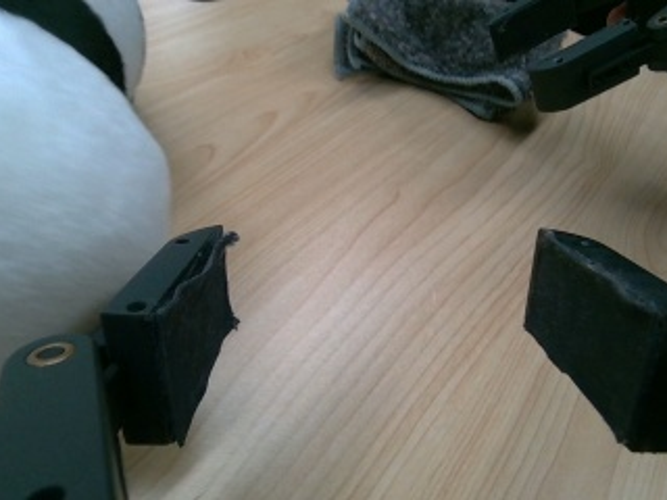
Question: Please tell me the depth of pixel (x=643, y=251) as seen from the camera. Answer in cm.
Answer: 24.5 cm.

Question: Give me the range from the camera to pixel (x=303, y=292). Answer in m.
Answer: 0.194 m.

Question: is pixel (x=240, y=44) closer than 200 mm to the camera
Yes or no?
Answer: No.

